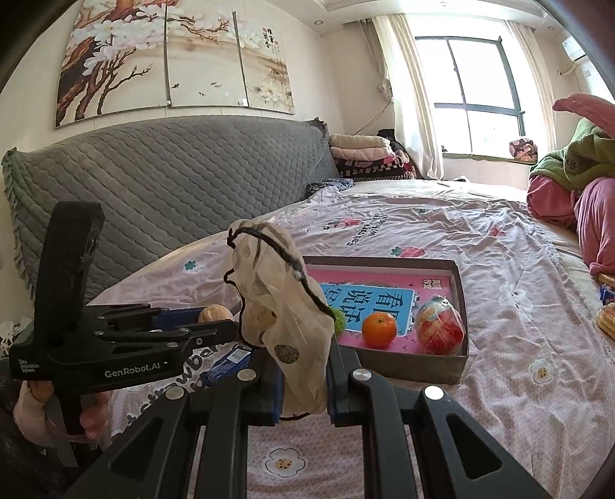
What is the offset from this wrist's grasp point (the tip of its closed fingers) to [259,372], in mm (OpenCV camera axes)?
(-18, 1, -51)

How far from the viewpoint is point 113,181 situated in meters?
0.552

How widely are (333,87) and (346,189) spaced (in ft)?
6.254

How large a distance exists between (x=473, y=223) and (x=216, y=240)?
0.807 meters

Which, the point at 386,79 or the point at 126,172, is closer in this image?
the point at 126,172

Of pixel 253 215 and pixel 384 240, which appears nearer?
pixel 384 240

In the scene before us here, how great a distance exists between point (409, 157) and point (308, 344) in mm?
2664

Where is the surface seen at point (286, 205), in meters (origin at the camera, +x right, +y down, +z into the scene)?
(-0.108, -0.359, 1.295)

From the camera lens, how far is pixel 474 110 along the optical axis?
204.4 centimetres

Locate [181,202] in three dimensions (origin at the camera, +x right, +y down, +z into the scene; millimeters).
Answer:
(-471, -255, 787)

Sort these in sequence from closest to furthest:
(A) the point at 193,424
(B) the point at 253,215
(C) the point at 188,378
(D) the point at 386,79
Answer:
(A) the point at 193,424, (C) the point at 188,378, (B) the point at 253,215, (D) the point at 386,79

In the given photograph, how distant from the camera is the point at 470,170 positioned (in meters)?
2.049

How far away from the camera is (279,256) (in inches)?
3.22

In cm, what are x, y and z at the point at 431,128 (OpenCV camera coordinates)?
(135.1, -151.6, 194.0)

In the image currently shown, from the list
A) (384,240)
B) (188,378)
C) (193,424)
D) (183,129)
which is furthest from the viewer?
(183,129)

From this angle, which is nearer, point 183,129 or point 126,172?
point 126,172

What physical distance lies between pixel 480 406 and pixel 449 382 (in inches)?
1.72

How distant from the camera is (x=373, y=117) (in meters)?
2.281

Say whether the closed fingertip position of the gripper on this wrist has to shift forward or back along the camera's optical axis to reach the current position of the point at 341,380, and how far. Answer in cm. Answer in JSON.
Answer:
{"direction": "back", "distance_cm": 5.4}

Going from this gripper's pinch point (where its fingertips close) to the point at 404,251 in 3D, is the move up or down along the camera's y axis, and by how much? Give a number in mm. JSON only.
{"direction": "up", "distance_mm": 74}

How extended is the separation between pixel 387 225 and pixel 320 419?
1.847ft

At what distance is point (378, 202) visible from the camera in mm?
884

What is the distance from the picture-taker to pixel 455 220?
56.8 cm

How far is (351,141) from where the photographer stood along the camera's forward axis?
1.761m

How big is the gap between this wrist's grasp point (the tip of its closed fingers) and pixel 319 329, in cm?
5.5

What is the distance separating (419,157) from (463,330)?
2537 millimetres

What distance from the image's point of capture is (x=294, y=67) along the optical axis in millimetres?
1633
